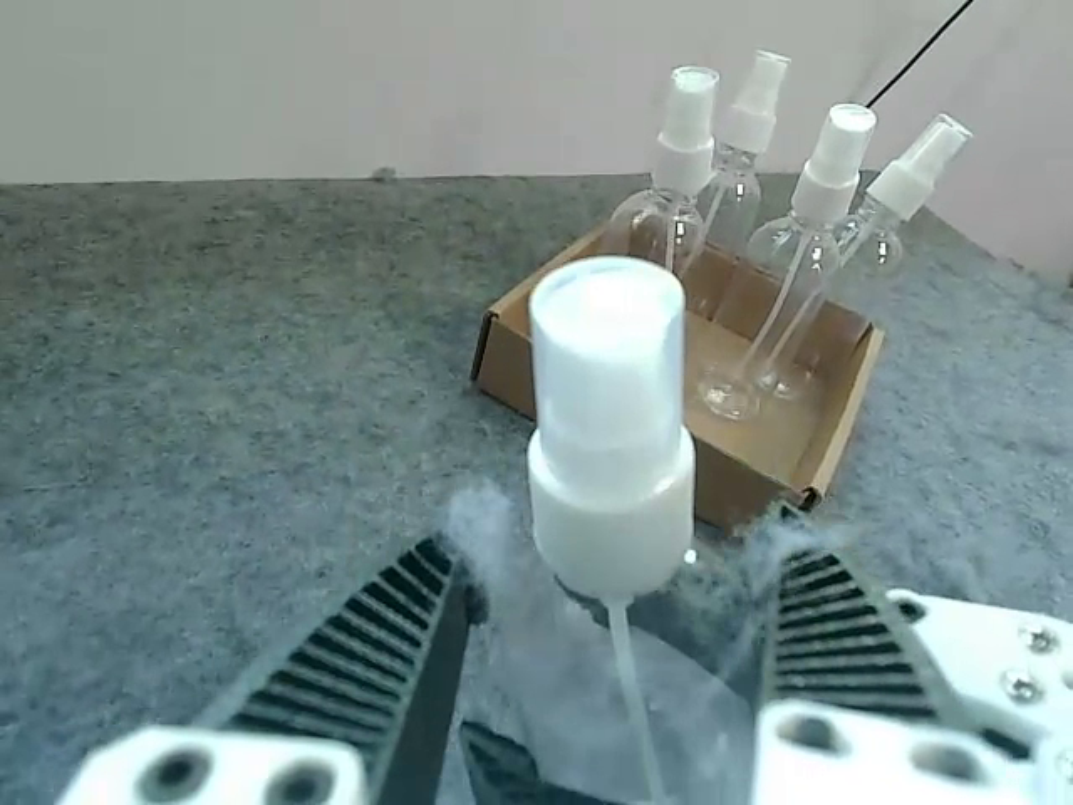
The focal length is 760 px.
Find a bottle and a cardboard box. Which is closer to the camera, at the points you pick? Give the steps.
Bottle: at (795, 247), depth ≈ 32.2 cm
Cardboard box: at (783, 453), depth ≈ 35.6 cm
Depths: 32.2 < 35.6
Closer: bottle
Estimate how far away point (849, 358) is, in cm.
39.0
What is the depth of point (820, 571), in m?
0.098
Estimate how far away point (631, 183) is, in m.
0.549
